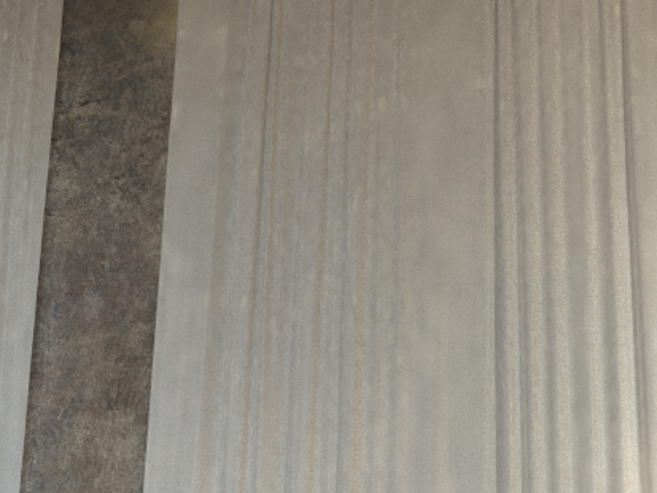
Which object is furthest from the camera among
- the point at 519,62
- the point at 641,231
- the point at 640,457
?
the point at 519,62

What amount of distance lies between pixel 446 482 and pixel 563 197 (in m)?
2.41

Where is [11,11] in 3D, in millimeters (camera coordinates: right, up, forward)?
(-2577, 1877, 11933)

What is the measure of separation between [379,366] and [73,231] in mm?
2727

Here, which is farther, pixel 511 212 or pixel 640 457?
pixel 511 212

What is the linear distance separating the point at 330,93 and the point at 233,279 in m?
1.73

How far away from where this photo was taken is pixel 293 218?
10.8 meters

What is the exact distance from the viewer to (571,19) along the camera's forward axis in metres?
11.3

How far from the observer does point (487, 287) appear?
10367 mm

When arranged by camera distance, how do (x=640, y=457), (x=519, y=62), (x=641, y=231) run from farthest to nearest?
1. (x=519, y=62)
2. (x=641, y=231)
3. (x=640, y=457)

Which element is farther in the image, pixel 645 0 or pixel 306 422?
pixel 645 0

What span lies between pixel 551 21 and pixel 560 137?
1.00m

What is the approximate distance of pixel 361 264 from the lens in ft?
34.6

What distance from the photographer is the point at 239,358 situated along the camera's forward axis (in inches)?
405

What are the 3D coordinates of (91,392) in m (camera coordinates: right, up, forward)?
(-1.78, -1.09, 10.52)

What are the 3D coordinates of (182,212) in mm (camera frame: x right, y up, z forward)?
(-1118, 247, 10924)

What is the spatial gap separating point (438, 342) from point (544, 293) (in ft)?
2.88

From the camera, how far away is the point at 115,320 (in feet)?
35.3

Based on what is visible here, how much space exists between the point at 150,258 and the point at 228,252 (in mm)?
638

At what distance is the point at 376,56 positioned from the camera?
448 inches

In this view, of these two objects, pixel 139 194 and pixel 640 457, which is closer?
pixel 640 457

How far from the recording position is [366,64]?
445 inches

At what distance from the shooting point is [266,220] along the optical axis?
10.8 metres
